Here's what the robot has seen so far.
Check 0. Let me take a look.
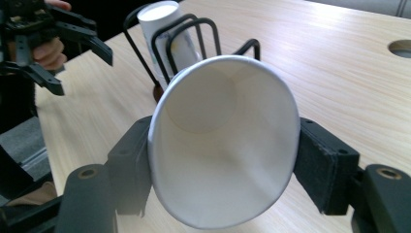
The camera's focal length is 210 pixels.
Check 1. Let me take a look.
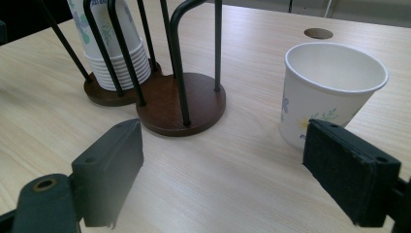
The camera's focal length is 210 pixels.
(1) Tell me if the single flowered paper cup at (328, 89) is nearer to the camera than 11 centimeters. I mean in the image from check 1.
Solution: No.
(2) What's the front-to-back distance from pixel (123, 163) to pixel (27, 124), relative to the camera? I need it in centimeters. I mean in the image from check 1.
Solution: The depth of pixel (27, 124) minus the depth of pixel (123, 163) comes out to 17.5 centimeters.
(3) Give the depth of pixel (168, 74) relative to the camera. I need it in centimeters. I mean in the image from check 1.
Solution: Pixel (168, 74) appears at a camera distance of 31.4 centimeters.
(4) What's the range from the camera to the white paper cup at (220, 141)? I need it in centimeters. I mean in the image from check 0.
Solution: The camera sees the white paper cup at (220, 141) at a depth of 14.0 centimeters.
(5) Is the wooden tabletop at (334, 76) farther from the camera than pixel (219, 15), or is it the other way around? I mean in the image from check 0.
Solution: Comparing how far the wooden tabletop at (334, 76) and pixel (219, 15) are from the camera, the farther is pixel (219, 15).
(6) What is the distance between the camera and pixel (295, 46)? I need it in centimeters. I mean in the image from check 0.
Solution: From the lens, pixel (295, 46) is about 37.4 centimeters away.
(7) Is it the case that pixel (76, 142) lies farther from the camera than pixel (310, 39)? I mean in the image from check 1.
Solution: No.
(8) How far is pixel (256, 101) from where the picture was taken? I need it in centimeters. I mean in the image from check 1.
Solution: In camera coordinates, pixel (256, 101) has a depth of 25.6 centimeters.
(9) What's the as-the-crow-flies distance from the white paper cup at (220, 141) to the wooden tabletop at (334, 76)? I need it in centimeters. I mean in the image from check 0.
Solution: The 3D distance between the white paper cup at (220, 141) and the wooden tabletop at (334, 76) comes to 25.5 centimeters.
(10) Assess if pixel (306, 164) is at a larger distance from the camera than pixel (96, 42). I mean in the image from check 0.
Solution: No.
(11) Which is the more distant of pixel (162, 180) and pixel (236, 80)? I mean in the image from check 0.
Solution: Of pixel (162, 180) and pixel (236, 80), the more remote from the camera is pixel (236, 80).
